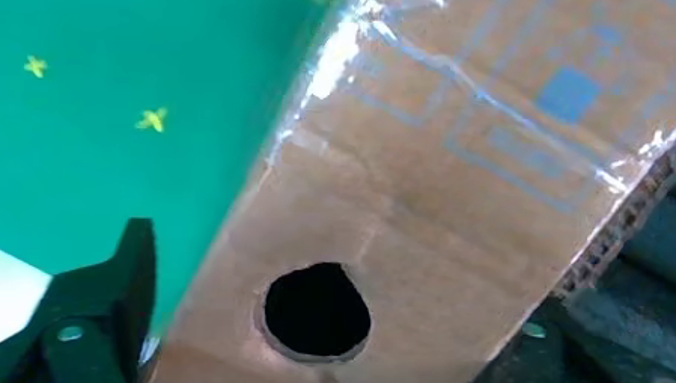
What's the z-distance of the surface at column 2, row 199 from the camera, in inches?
15.5 inches.

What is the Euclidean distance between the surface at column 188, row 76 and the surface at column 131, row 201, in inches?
3.5 inches.

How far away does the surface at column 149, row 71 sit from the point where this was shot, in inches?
14.1 inches.

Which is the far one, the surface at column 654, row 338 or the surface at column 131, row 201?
The surface at column 131, row 201.

